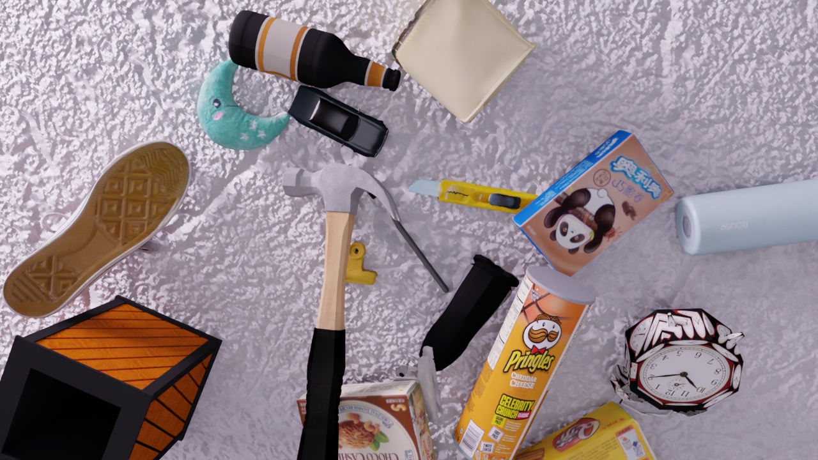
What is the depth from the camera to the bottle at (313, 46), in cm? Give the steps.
Opposite edges: (229, 34), (399, 82)
Physical size parallel to the image plane ≈ 19.1 cm
Size in pixels = √((399 − 229)² + (82 − 34)²) = 177 px
Focal length ≈ 590 px
Distance from the camera = focal length × physical size / size in pixels = 590 × 19.1 / 177 = 63.7 cm
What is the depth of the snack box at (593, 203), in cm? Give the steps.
Opposite edges: (538, 250), (649, 157)
Physical size parallel to the image plane ≈ 15.8 cm
Size in pixels = √((649 − 538)² + (250 − 157)²) = 145 px
Distance from the camera = focal length × physical size / size in pixels = 590 × 15.8 / 145 = 64.3 cm
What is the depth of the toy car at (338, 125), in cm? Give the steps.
Opposite edges: (293, 98), (383, 144)
Physical size parallel to the image plane ≈ 11.2 cm
Size in pixels = √((383 − 293)² + (144 − 98)²) = 101 px
Distance from the camera = focal length × physical size / size in pixels = 590 × 11.2 / 101 = 65.4 cm
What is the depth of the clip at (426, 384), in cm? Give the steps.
Opposite edges: (429, 346), (429, 421)
Physical size parallel to the image plane ≈ 8.8 cm
Size in pixels = 421 − 346 = 75 px
Distance from the camera = focal length × physical size / size in pixels = 590 × 8.8 / 75 = 69.2 cm
